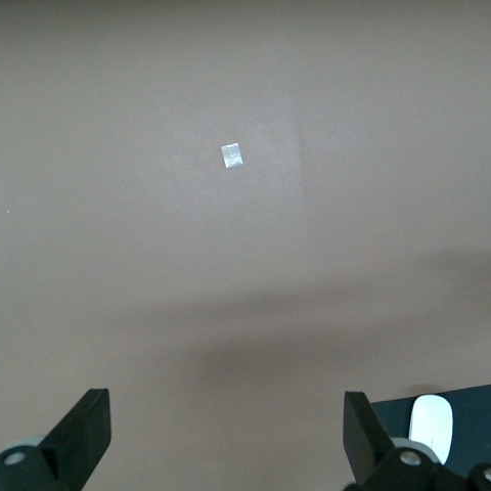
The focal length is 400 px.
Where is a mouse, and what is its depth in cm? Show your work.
Position in the image: (431, 423)
Opposite edges: (409, 425), (452, 430)
Apparent size = sqrt((452 - 409)^2 + (430 - 425)^2) = 43 px
Physical size: about 6.0 cm
Depth = focal length * physical size / apparent size = 400 * 6.0 / 43 = 55.8 cm
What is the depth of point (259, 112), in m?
0.539
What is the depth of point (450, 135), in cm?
54.3
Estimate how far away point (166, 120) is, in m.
0.540
